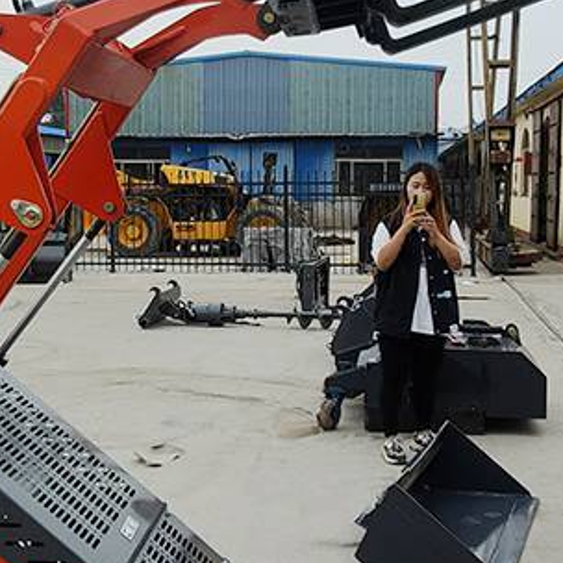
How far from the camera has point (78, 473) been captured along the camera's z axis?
270cm

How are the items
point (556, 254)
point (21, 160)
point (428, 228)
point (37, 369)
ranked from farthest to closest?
point (556, 254), point (37, 369), point (428, 228), point (21, 160)

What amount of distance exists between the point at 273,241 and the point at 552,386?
9.68m

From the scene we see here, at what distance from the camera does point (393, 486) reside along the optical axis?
435cm

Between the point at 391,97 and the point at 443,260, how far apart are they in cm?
3135

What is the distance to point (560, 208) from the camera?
20007mm

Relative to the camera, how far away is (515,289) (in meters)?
14.0

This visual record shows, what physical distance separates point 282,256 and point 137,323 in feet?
21.3

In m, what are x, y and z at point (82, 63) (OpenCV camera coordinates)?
(-0.44, -0.48, 2.35)

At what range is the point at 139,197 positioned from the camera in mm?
18456

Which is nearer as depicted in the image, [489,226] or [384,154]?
[489,226]

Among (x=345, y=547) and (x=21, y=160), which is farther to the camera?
(x=345, y=547)

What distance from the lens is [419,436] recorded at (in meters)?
5.94

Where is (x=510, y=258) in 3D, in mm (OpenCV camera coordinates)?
(3353, -351, 16197)

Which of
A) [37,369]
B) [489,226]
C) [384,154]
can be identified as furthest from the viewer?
[384,154]

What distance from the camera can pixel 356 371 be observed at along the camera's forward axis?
6.43 metres

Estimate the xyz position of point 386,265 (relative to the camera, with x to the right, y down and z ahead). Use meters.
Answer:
(0.53, -0.08, 5.58)

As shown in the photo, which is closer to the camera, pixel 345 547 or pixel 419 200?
pixel 345 547

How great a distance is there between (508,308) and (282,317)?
9.26 feet

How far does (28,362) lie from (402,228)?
4.33m

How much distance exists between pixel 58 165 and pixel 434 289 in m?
3.28

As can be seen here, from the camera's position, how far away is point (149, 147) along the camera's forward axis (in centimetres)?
3331

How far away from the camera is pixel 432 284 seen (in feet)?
18.5
